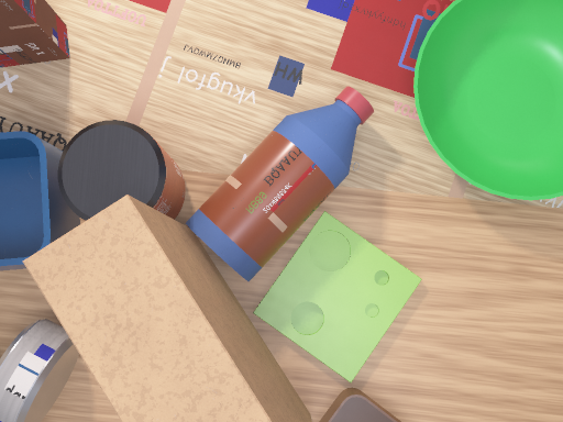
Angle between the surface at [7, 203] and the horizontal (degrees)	0
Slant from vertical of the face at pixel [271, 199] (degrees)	81
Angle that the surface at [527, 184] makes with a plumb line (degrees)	40
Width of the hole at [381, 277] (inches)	0.5
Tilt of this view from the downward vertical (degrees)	5
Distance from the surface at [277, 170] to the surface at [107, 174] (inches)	4.9
